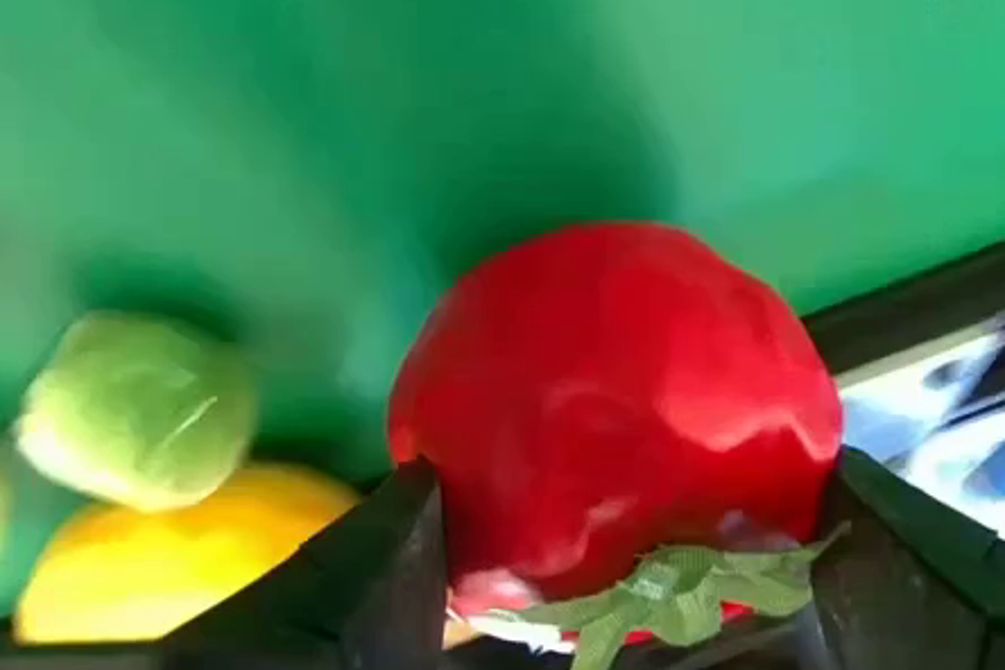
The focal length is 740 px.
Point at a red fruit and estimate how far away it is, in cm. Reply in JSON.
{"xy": [619, 404], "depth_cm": 8.8}
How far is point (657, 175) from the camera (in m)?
0.126
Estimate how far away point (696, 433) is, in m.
0.087
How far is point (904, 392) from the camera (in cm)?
17.6
